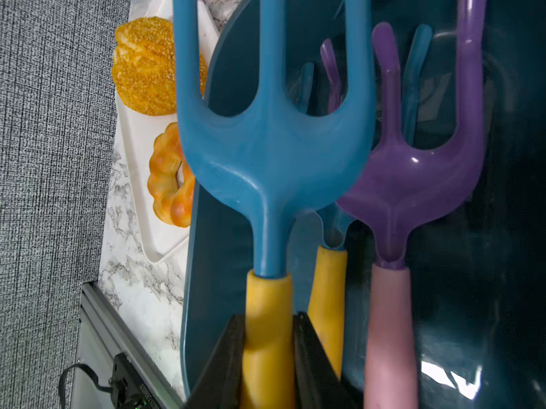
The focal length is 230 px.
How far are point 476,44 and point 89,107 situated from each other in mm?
557

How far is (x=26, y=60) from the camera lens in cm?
34.8

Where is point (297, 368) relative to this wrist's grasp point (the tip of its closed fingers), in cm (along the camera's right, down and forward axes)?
(1.0, 0.3, -1.9)

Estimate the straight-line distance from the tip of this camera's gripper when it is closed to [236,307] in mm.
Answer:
66

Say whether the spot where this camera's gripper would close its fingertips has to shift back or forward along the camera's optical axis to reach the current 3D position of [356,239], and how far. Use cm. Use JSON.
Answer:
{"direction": "forward", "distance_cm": 5.0}

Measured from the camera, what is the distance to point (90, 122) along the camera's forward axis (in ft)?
1.42

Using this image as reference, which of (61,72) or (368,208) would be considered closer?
(368,208)

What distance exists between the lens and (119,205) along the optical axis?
0.38 m

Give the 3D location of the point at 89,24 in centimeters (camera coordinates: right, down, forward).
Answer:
(-33.0, -30.3, 39.4)

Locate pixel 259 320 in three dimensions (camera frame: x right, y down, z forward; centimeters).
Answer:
(-0.5, 3.6, 7.6)

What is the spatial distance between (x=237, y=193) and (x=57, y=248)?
0.55 metres

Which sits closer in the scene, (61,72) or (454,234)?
(454,234)

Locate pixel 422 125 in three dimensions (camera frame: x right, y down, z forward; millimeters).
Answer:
(81, -40, 126)

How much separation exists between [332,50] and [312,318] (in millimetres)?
143

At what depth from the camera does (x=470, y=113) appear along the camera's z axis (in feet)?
0.33

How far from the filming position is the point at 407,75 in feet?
0.40

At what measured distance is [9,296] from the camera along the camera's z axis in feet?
1.32

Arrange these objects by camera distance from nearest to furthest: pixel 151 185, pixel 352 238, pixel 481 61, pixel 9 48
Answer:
pixel 481 61, pixel 352 238, pixel 151 185, pixel 9 48

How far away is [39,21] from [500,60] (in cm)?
57.5

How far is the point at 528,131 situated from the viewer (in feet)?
0.34

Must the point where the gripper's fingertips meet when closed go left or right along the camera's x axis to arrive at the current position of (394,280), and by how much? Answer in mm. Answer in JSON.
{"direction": "right", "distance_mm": 60}

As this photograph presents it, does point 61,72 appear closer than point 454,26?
No

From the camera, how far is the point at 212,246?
14.0 centimetres

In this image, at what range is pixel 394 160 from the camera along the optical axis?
4.42 inches

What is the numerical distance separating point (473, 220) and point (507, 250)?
1.7cm

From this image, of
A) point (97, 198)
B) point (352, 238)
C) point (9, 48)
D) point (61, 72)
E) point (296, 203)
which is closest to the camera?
point (296, 203)

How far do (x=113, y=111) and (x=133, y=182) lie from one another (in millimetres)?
227
